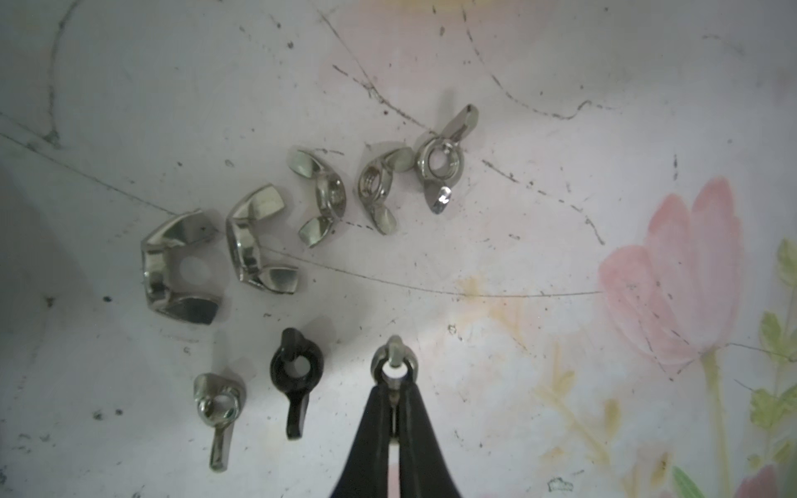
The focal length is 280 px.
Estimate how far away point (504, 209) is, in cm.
13.0
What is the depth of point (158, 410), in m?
0.107
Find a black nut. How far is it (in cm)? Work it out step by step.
Position in the image: (295, 375)
Opposite edges: (270, 376), (312, 390)
Span in the image = sqrt((312 - 270)**2 + (390 - 376)**2) = 44 px
True span ~ 1.7 cm
Depth = focal length * true span / span in the image = 280 * 1.7 / 44 = 10.8 cm
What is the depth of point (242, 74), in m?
0.100
